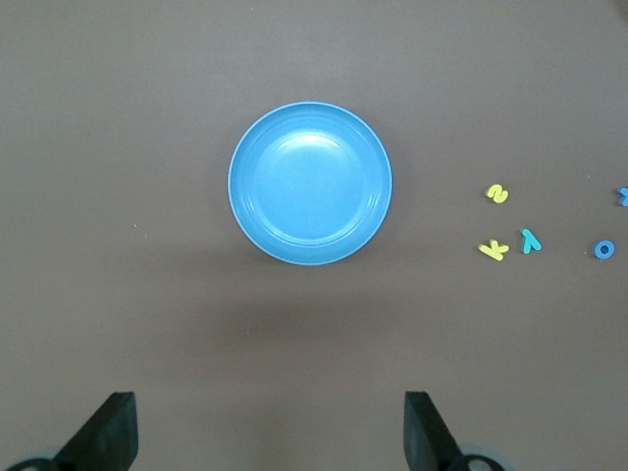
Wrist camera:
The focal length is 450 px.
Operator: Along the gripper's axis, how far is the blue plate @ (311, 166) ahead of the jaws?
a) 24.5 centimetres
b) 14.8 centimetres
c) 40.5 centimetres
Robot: c
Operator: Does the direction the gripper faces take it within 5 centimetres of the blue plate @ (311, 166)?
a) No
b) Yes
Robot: a
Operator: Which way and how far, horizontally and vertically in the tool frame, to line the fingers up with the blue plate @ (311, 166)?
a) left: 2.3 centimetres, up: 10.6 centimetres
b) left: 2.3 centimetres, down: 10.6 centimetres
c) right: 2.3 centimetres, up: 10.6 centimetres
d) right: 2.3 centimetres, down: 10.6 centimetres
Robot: c
